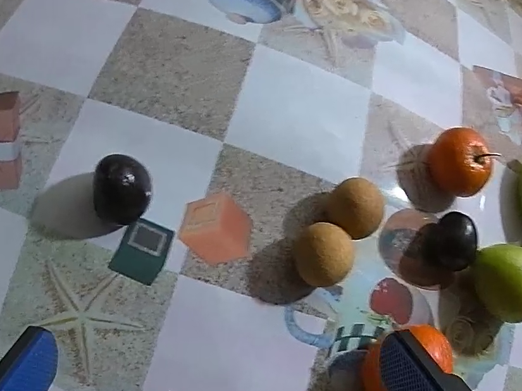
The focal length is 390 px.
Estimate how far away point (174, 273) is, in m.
0.154
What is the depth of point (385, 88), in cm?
19.2
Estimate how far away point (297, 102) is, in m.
0.180
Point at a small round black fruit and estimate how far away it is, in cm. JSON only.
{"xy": [121, 185], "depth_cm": 13.7}
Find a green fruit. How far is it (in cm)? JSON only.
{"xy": [512, 285], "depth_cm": 14.7}
